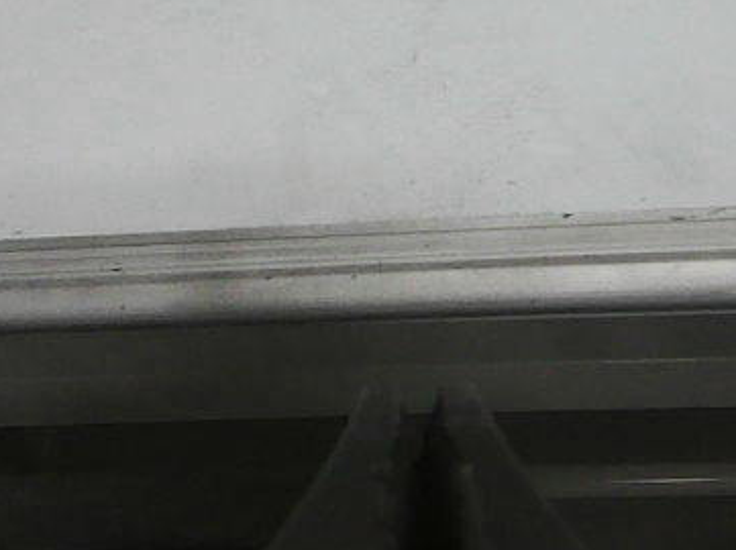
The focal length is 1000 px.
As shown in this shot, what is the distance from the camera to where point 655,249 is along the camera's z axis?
203mm

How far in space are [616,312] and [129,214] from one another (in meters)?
0.105

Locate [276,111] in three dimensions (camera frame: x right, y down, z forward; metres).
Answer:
(-0.020, -0.035, 0.216)

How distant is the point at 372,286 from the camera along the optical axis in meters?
0.210

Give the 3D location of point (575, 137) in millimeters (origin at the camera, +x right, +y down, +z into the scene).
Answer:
(43, -29, 206)

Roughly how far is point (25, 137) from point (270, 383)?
77 mm

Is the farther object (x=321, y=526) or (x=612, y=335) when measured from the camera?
(x=612, y=335)

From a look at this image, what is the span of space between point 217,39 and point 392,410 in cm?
13.2

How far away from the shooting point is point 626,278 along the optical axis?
203mm

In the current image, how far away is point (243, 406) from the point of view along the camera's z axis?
0.216 metres

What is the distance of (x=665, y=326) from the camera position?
20.1 centimetres

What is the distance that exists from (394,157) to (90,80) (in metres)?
0.070

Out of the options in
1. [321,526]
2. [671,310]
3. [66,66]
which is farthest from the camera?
[66,66]

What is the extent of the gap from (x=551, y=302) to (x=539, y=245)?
12 mm

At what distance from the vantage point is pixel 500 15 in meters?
0.208

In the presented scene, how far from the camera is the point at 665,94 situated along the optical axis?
0.665 ft

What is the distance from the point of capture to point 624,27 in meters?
0.204

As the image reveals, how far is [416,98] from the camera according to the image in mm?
211

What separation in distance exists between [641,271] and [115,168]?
0.374 feet

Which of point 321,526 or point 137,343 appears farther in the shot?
point 137,343

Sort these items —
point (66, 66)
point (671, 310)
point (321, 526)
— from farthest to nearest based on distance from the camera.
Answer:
1. point (66, 66)
2. point (671, 310)
3. point (321, 526)

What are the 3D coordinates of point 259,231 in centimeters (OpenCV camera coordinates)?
(-2.3, -0.9, 21.6)

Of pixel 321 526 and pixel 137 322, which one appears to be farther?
pixel 137 322
